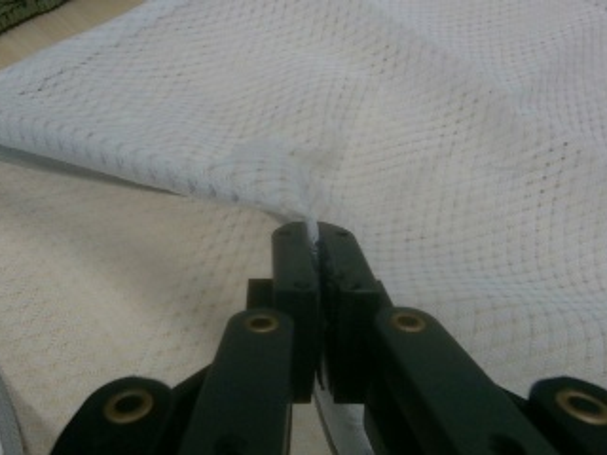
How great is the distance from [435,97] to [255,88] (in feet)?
0.313

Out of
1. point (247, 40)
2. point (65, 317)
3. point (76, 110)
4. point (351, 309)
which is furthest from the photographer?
point (247, 40)

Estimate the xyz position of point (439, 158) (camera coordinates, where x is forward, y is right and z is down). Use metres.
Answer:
(0.204, 0.065, -0.033)

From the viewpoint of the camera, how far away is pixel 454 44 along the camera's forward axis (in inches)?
9.65

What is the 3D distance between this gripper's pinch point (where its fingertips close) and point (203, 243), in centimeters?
6.5

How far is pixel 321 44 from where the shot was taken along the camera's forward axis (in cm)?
23.4

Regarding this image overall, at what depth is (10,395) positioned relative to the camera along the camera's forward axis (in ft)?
0.414

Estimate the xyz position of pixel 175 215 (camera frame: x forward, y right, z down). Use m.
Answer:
(0.168, -0.053, -0.005)

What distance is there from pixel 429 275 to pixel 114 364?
124mm

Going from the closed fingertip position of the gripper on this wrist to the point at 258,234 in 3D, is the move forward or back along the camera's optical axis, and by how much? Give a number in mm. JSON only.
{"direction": "forward", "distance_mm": 53}

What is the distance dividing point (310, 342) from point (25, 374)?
117mm

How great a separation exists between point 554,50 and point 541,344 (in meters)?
0.186

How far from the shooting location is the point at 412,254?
17.9 cm

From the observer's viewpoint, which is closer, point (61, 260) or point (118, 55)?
point (61, 260)

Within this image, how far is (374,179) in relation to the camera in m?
0.195

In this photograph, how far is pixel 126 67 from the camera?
212 millimetres

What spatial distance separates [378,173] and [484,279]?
0.065m

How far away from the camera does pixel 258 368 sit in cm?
5.8

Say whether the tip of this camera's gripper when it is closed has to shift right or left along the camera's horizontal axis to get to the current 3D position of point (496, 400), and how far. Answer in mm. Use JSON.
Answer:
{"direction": "right", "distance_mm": 25}

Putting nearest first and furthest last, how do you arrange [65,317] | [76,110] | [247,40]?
1. [65,317]
2. [76,110]
3. [247,40]

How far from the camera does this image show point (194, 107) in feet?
0.666

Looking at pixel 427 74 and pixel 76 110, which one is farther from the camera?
pixel 427 74

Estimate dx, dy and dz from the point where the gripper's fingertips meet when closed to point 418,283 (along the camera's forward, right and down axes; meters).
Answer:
(0.057, 0.046, 0.016)

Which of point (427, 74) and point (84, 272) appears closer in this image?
point (84, 272)

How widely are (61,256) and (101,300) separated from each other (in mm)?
28

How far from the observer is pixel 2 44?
0.215 metres

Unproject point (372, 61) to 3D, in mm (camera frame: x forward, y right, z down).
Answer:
(232, 38, -92)
